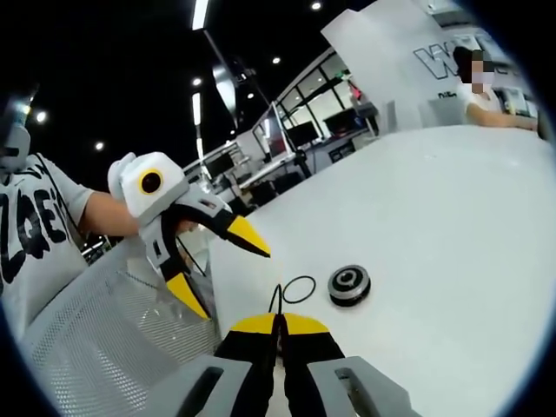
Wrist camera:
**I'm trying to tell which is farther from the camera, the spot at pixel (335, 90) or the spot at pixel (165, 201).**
The spot at pixel (335, 90)

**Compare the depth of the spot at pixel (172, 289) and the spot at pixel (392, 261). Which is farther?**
The spot at pixel (392, 261)

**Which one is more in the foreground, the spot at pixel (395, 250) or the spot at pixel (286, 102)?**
The spot at pixel (395, 250)

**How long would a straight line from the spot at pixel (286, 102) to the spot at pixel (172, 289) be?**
Approx. 445 cm

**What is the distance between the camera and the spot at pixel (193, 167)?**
Approx. 394 cm

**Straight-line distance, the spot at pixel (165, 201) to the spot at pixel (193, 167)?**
Approx. 443 cm

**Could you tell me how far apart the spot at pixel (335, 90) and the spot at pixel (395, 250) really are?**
Approx. 340 cm

